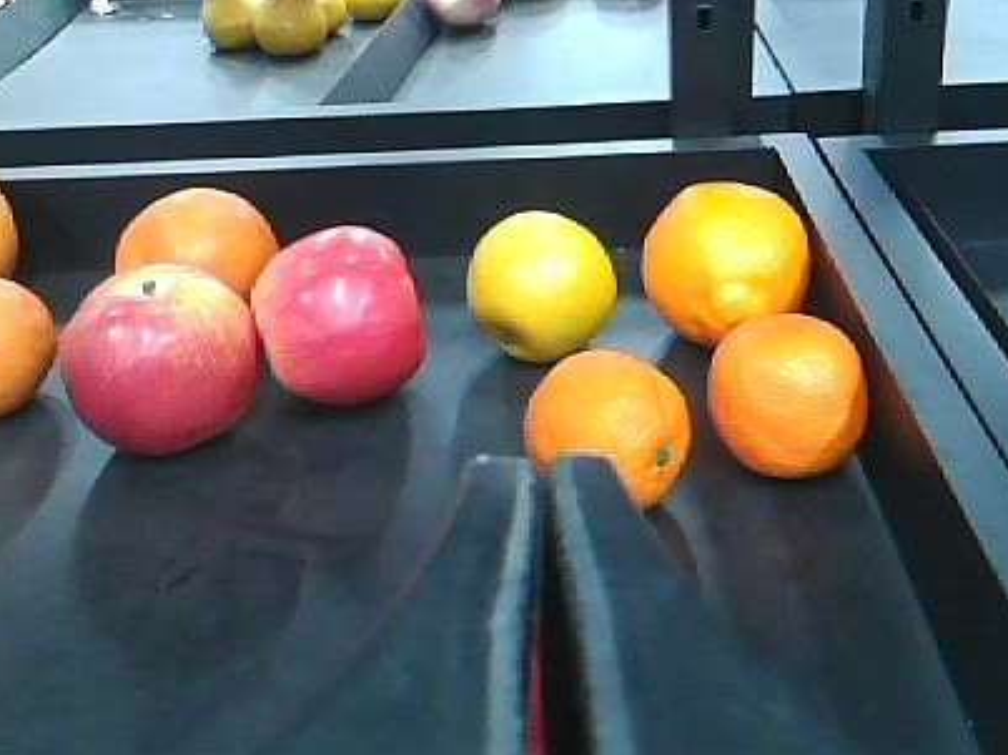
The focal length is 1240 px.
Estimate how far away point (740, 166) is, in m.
0.796
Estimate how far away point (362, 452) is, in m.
0.624
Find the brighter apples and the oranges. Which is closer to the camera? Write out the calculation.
Brighter apples: pixel (161, 359), depth: about 58.9 cm
Oranges: pixel (610, 425), depth: about 53.0 cm
Depths: 53.0 < 58.9
Closer to the camera: oranges
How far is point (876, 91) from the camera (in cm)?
80.4
